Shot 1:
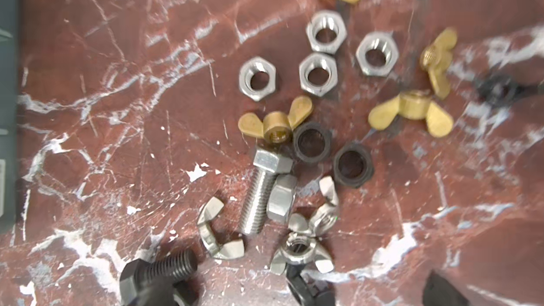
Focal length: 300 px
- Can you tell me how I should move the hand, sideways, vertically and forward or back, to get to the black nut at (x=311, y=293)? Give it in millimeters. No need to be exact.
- I'd say 11 mm to the right, 71 mm down and 48 mm forward.
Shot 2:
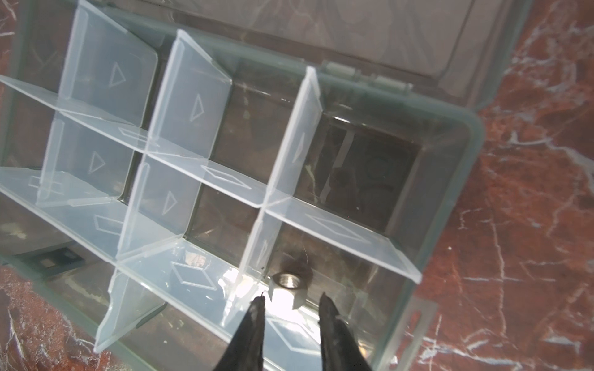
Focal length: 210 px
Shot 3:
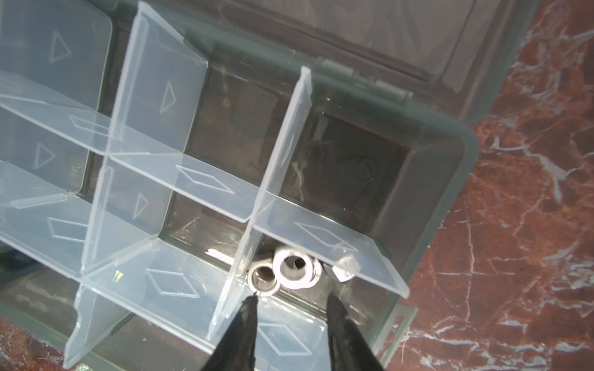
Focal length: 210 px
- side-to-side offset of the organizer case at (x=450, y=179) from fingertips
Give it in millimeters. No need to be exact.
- Best guess: 70 mm to the right.
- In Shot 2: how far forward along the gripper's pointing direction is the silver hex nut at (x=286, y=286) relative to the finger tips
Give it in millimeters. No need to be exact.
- 36 mm from the fingertips.
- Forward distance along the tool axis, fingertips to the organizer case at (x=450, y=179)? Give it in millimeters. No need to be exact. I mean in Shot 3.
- Approximately 18 mm.
